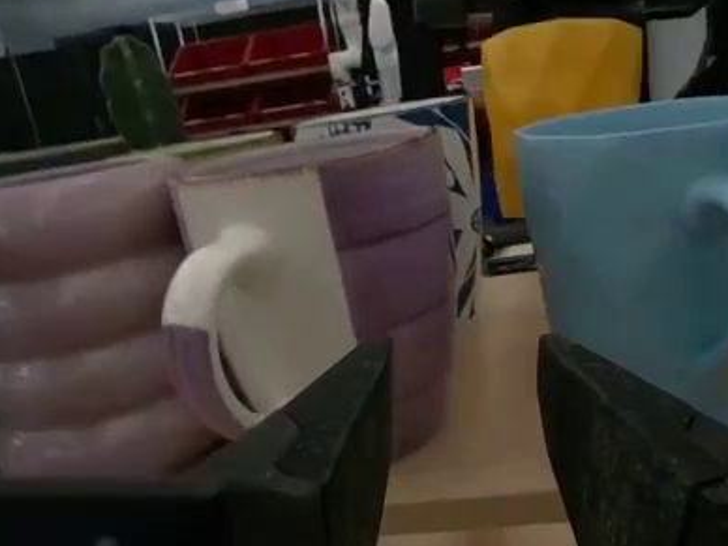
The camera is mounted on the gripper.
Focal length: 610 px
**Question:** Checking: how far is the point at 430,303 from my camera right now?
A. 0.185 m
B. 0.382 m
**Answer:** A.

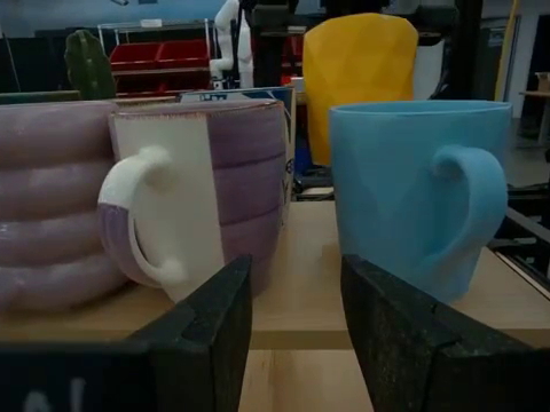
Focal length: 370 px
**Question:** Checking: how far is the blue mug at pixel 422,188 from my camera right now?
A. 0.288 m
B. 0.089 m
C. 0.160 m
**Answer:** C.

